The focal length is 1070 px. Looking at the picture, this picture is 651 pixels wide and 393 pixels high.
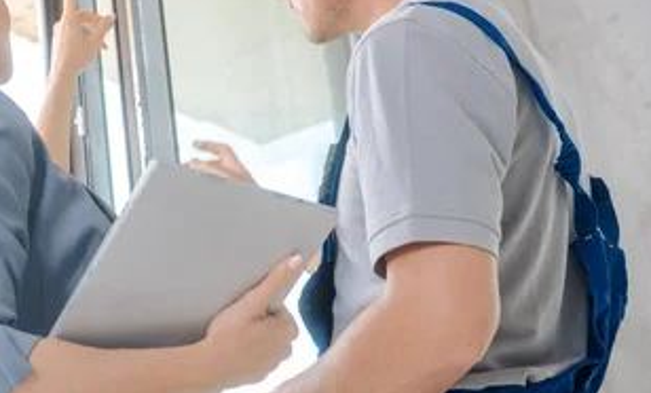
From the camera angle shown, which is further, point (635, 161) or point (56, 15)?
point (635, 161)

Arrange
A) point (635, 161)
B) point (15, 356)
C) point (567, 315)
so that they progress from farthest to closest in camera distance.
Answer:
point (635, 161)
point (567, 315)
point (15, 356)

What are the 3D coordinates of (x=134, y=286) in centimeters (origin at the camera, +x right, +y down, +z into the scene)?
(-16, 8, 90)

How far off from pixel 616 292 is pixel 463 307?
0.38 metres

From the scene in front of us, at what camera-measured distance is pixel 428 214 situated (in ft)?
3.50

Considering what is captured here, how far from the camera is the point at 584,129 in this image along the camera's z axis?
365cm

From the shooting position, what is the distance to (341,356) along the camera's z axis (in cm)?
112

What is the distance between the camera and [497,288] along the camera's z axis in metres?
1.12

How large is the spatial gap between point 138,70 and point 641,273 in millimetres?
2049

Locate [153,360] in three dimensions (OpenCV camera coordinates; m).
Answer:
(-0.15, 0.14, 0.93)

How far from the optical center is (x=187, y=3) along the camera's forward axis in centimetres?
233

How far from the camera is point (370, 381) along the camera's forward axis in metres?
1.10

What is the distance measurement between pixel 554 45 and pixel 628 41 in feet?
0.83

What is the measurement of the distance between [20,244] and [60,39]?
0.77 meters

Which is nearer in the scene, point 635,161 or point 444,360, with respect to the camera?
point 444,360

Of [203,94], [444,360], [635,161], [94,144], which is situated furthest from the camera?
[635,161]

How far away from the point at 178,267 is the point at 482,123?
389 millimetres

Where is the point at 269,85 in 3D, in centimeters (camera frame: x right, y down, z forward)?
(-14, -27, 262)

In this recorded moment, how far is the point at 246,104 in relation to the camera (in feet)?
8.21

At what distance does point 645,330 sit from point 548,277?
7.54 ft

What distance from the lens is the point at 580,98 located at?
3.66 meters

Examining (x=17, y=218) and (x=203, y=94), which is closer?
(x=17, y=218)

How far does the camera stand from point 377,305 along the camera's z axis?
1.09 metres
